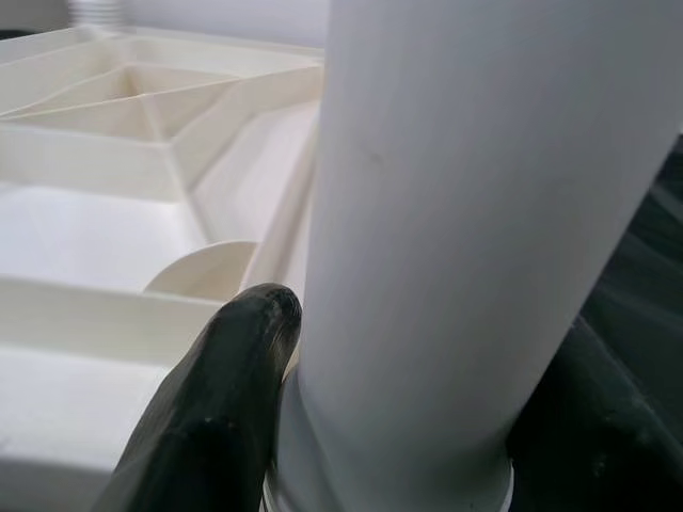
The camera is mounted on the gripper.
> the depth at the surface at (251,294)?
3.0 in
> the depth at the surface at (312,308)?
2.5 in
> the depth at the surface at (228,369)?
2.4 in
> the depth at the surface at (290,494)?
2.5 in
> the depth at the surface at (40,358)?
5.6 in
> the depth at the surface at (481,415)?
2.2 in
